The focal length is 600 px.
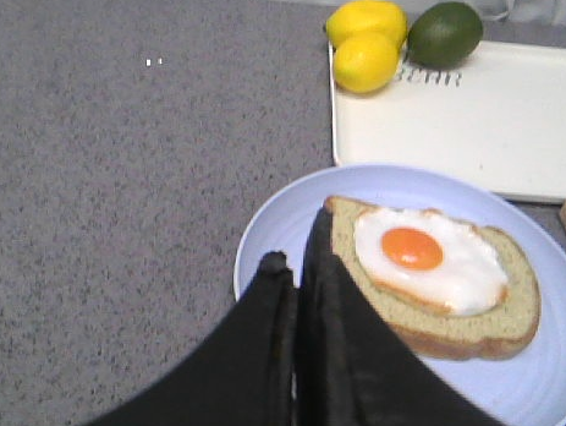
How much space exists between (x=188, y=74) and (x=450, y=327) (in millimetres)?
361

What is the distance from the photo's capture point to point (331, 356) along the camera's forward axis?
3.29 inches

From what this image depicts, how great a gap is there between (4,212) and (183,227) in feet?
0.414

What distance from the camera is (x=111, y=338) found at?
37.2cm

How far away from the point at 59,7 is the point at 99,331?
439 millimetres

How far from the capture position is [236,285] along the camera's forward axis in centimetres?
36.4

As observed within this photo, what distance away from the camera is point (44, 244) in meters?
0.420

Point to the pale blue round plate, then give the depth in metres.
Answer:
(551, 384), 0.354 metres

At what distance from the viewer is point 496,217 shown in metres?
0.436

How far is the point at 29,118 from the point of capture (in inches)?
20.36

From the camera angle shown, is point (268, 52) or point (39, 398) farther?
point (268, 52)

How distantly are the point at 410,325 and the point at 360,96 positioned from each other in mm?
285

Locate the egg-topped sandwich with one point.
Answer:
(435, 279)

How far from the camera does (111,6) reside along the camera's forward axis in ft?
2.228

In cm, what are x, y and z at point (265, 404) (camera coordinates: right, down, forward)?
(-0.2, 2.1, 6.9)

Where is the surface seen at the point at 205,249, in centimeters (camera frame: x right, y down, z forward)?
(-5.4, 2.5, 42.6)

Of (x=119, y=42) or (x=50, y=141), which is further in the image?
(x=119, y=42)

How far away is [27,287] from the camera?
395 millimetres

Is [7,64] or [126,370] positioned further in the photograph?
[7,64]
